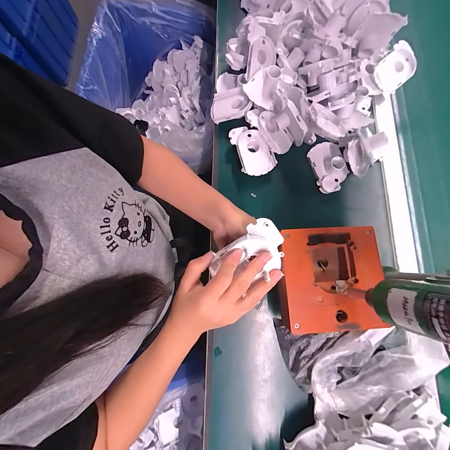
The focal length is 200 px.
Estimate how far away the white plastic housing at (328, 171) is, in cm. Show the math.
Edge pixels: (320, 143), (337, 191)
Real size ≈ 10.1 cm
Apparent size = sqrt((337 - 320)^2 + (191 - 143)^2) = 51 px
Depth = focal length * real size / apparent size = 200 * 10.1 / 51 = 39.6 cm
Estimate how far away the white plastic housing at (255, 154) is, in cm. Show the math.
Edge pixels: (243, 126), (263, 175)
Real size ≈ 10.3 cm
Apparent size = sqrt((263 - 243)^2 + (175 - 126)^2) = 53 px
Depth = focal length * real size / apparent size = 200 * 10.3 / 53 = 38.9 cm
